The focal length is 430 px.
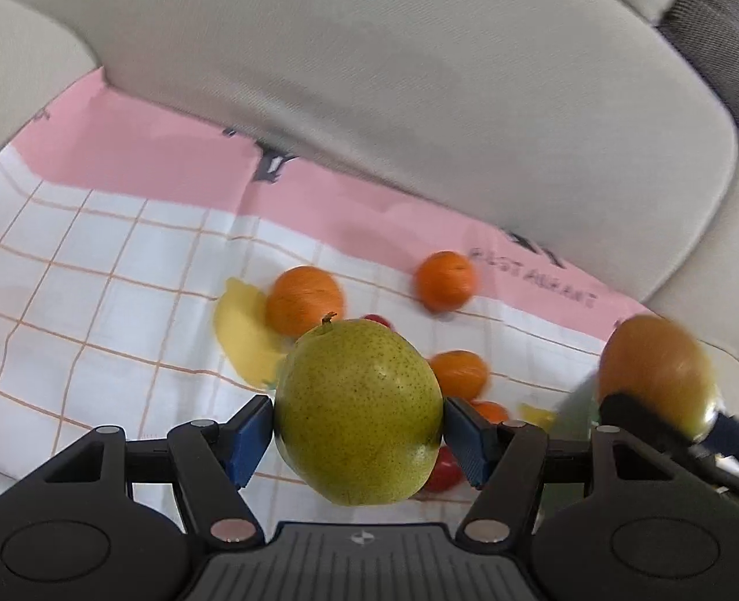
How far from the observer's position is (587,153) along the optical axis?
1.309 feet

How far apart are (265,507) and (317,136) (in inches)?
12.45

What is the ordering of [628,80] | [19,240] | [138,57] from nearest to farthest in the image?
[19,240] → [138,57] → [628,80]

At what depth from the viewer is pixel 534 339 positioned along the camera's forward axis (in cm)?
36.2

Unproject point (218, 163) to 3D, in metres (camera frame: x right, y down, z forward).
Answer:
(-0.120, -0.110, 0.320)

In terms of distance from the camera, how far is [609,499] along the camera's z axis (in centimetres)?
6.2

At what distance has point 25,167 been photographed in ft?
0.80

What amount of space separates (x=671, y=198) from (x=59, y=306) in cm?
62.3

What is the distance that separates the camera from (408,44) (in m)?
0.33

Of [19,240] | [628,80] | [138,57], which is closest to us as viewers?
[19,240]

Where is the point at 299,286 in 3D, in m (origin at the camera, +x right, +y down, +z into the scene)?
(-0.041, -0.008, 0.254)

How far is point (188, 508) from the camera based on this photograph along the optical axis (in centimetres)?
6.5

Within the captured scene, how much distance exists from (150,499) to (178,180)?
8.94 inches

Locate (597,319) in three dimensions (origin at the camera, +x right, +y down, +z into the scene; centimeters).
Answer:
(24.7, 2.1, 42.1)

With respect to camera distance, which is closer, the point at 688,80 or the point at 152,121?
the point at 152,121

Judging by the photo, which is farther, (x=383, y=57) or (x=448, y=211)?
(x=448, y=211)

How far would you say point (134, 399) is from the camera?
0.21 m

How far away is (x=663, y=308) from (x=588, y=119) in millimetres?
349

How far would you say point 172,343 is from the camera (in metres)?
0.23

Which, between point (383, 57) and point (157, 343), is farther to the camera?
point (383, 57)

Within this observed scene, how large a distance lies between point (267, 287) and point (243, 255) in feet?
0.09

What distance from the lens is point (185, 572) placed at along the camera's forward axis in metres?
0.05

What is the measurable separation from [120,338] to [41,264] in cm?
8.4
